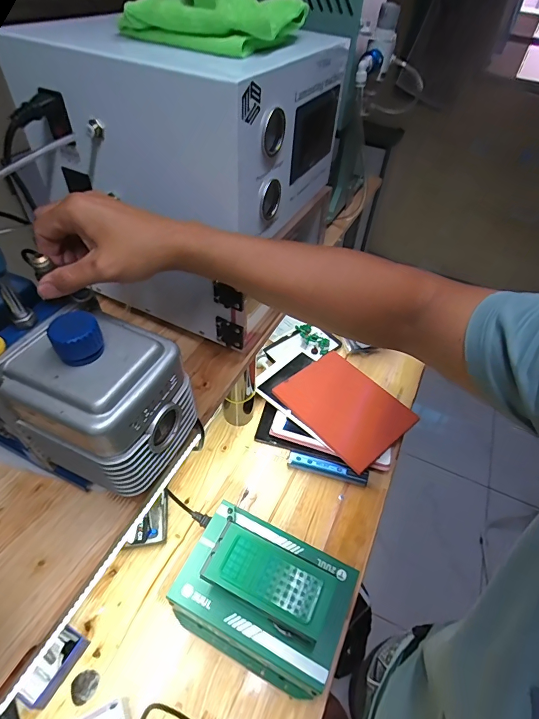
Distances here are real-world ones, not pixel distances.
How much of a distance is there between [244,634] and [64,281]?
470mm

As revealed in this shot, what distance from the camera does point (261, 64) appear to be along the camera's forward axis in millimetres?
355

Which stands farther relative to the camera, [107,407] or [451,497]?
[451,497]

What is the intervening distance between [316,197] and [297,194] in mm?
87

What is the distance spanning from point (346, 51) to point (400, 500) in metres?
1.35

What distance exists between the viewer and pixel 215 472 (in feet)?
2.44

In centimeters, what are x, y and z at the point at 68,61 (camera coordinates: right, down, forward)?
(-18.4, -27.3, 35.9)

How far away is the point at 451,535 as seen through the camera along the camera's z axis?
1338 millimetres

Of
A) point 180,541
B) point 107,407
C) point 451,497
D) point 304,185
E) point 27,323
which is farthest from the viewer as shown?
point 451,497

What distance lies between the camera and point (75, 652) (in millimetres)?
559

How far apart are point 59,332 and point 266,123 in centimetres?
26.5

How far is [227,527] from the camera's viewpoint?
557mm

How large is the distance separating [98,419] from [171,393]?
0.07 metres

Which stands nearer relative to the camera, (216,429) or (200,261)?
(200,261)

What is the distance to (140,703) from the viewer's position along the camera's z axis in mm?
527

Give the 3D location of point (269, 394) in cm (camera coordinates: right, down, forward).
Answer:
(0.0, 7.3, 82.7)

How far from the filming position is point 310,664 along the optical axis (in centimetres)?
49.1

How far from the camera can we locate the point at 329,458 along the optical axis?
75.0 centimetres

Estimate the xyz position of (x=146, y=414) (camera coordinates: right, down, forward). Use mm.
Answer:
(-102, 46, 331)

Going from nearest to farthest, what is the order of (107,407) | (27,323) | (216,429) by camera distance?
(107,407) < (27,323) < (216,429)

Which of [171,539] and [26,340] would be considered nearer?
[26,340]

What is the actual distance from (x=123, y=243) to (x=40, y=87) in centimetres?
21.7

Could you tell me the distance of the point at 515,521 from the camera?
1300 mm
